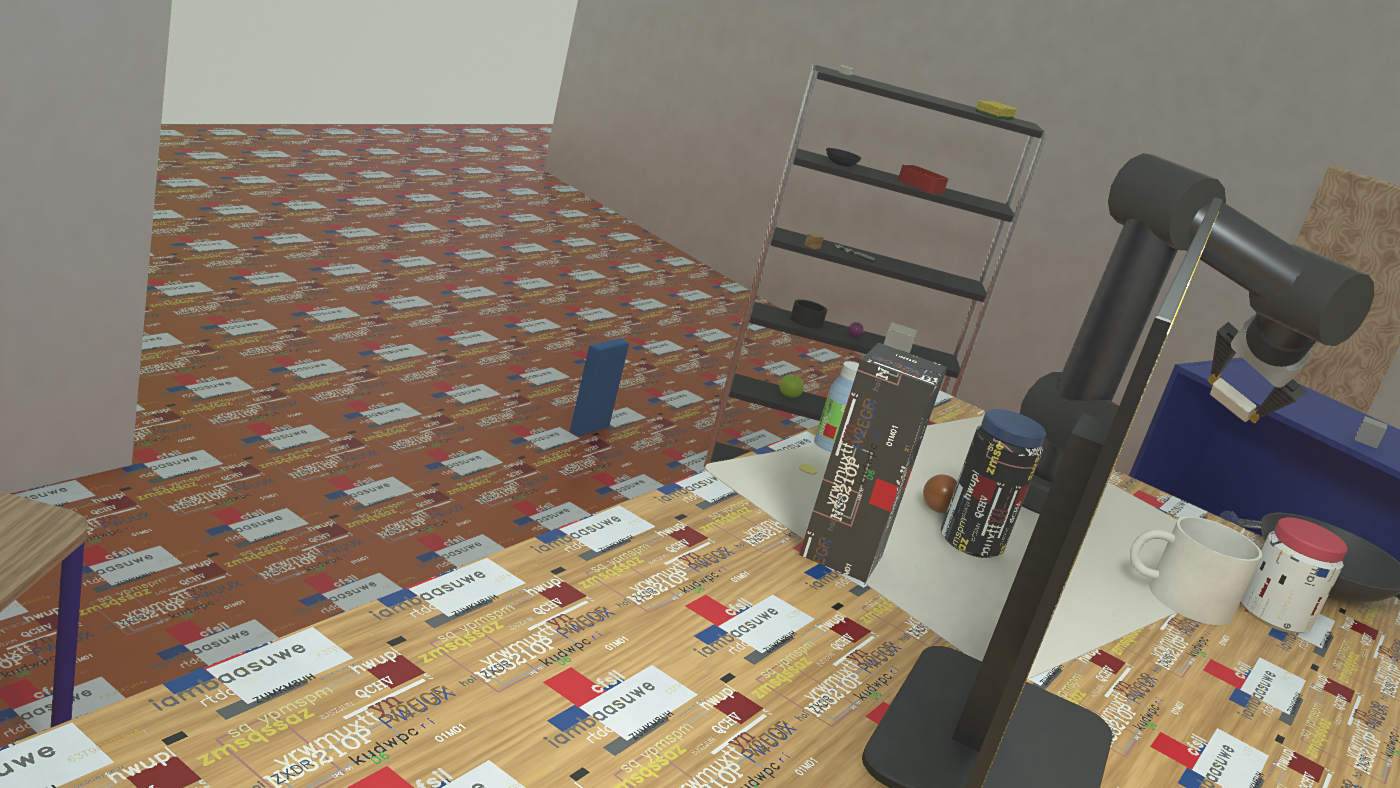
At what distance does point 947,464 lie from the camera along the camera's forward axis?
5.039 ft

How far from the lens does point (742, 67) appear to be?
17.180 ft

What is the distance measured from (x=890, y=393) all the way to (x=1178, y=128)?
121.72 inches

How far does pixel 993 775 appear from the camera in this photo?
3.126 feet

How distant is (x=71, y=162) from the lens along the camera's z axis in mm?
2411

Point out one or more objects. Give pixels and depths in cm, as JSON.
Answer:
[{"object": "jar", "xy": [1294, 575], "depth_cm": 131.0}, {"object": "box", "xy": [871, 460], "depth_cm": 116.8}]

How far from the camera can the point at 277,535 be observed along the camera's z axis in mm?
2705

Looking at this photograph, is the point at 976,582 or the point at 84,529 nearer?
the point at 976,582

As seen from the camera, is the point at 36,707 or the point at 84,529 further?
the point at 36,707

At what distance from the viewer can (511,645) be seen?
97.1cm

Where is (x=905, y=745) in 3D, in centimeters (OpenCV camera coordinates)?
(15.7, 26.9, 96.0)

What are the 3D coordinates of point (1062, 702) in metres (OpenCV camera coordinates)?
(0.311, 0.264, 1.074)

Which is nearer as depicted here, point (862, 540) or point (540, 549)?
point (540, 549)

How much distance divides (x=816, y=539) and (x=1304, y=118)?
9.789 feet

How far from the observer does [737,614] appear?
109.5cm

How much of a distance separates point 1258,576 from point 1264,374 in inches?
10.72

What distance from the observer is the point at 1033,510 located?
4.799 ft

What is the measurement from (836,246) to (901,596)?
2.29 m
